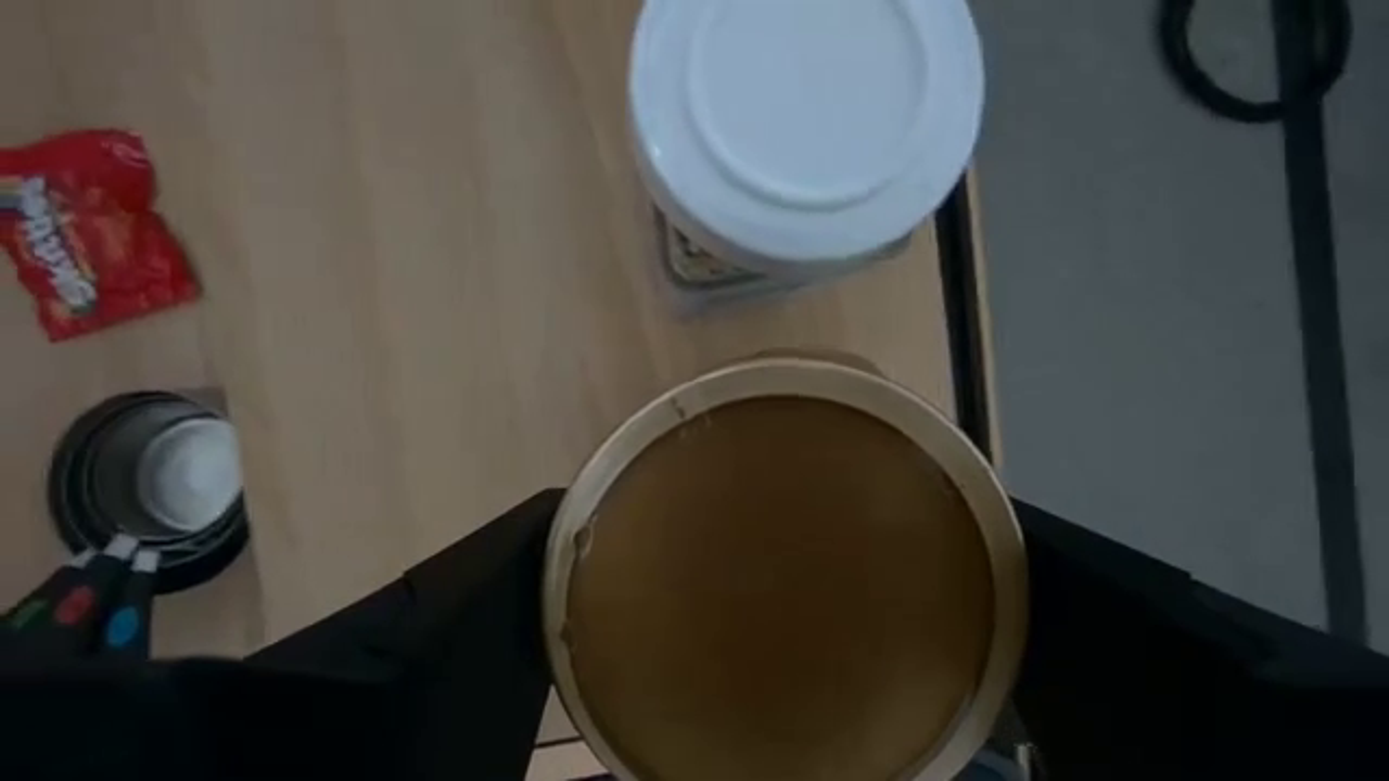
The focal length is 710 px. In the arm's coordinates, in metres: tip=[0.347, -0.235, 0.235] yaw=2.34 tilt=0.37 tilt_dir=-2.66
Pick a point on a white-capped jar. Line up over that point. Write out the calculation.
White-capped jar: pixel (804, 120)
Going straight down, the gripper lands at: (771, 514)
Gap right in the image ≈ -0.001 m
Gap up in the image ≈ 0.052 m
Image right, in the arm's axes = (cos(yaw), sin(yaw)) = (cos(2.34), sin(2.34)) = (-0.696, 0.718)
Image up, in the arm's axes = (-sin(yaw), cos(yaw)) = (-0.718, -0.696)
Move = gap right × image right + gap up × image up = -0.001 × (-0.696, 0.718) + 0.052 × (-0.718, -0.696) = (-0.037, -0.037) m
Target = tip + move = (0.347, -0.235) + (-0.037, -0.037) = (0.310, -0.272) m
Distance to move = √((-0.037)² + (-0.037)²) = 0.052 m
Lined up before the move (within 0.02 m)? 0.052 ≥ 0.02, so no
